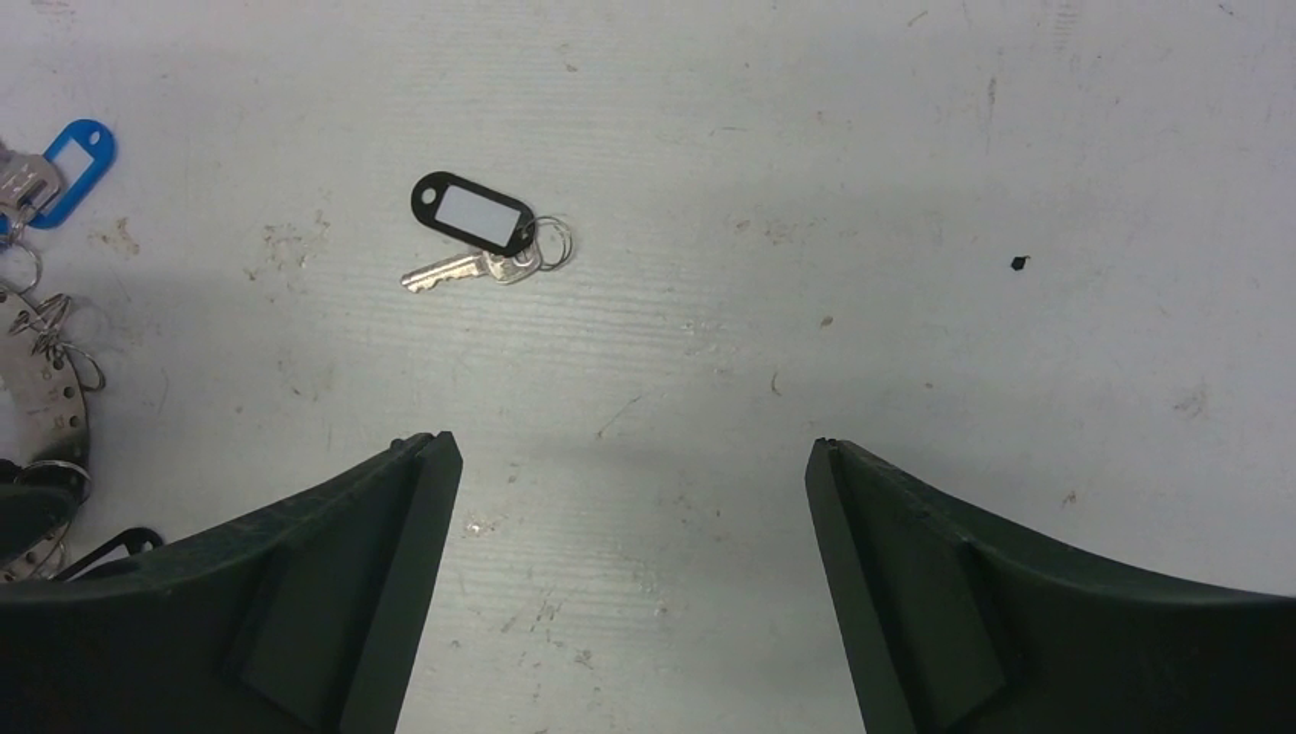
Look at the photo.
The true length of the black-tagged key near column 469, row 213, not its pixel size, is 0.05 meters.
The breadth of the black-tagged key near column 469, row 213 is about 0.02 meters.
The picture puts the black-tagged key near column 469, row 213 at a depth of 0.24 meters.
